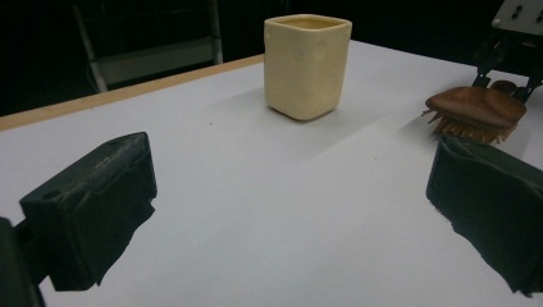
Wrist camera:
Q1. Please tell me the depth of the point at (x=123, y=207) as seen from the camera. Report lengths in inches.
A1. 2.9 inches

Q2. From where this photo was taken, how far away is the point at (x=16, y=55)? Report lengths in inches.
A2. 48.3 inches

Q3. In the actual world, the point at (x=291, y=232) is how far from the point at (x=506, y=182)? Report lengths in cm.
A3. 16.1 centimeters

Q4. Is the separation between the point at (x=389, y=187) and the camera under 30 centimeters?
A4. Yes

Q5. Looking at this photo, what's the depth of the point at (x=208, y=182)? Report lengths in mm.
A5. 256 millimeters

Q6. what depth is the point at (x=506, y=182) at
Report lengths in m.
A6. 0.063 meters

